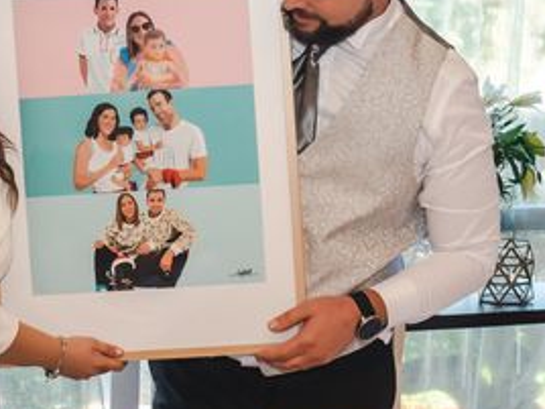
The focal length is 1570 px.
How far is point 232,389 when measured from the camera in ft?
8.22

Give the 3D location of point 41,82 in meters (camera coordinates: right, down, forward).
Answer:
(-0.36, -0.19, 2.43)

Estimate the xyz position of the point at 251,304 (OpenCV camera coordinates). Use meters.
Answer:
(-0.03, 0.15, 2.42)

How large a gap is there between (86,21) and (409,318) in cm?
68

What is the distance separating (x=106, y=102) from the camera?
243 cm

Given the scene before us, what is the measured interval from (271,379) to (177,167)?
368 millimetres

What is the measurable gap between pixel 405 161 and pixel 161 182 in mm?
381

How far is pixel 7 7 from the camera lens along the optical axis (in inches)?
95.7

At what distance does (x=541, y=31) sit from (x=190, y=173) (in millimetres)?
2602

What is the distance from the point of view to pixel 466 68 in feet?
8.22

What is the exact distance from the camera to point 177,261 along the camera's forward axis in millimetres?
2439

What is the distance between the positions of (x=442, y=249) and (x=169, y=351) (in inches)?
18.6

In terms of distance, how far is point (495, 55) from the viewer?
188 inches

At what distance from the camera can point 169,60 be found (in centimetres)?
244

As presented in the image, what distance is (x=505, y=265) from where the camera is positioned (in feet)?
14.4

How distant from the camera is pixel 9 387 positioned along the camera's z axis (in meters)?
4.39

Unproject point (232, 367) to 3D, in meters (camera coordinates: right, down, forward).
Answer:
(-0.06, 0.26, 2.52)

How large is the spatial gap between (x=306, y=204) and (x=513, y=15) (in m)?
2.47

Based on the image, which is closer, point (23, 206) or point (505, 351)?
point (23, 206)

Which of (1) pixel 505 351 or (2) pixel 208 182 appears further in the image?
(1) pixel 505 351
